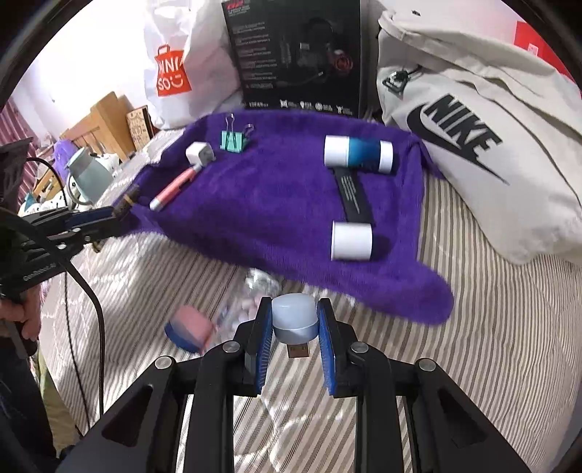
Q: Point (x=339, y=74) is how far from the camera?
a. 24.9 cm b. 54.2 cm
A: a.
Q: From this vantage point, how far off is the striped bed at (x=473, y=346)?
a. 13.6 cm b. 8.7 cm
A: a.
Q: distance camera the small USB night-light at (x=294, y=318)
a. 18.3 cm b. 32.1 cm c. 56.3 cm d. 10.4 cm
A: d.
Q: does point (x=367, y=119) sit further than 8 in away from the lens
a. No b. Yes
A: b.
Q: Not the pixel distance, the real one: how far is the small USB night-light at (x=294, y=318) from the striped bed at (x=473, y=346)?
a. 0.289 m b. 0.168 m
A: b.
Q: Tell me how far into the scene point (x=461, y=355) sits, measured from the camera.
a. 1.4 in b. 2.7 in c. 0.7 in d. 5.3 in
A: d.
